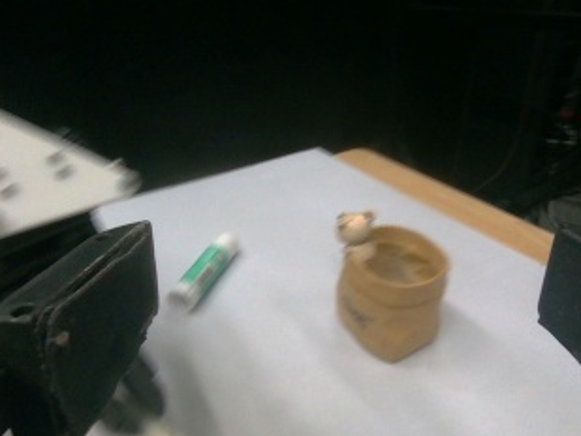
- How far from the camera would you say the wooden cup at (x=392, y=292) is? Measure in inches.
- 10.7 in.
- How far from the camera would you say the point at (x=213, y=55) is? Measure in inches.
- 42.0 in.
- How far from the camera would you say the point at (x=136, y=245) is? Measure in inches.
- 3.3 in.
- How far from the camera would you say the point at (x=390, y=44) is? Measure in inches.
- 56.3 in.
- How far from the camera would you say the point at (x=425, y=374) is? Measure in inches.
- 11.7 in.
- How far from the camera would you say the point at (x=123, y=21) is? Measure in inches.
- 36.4 in.
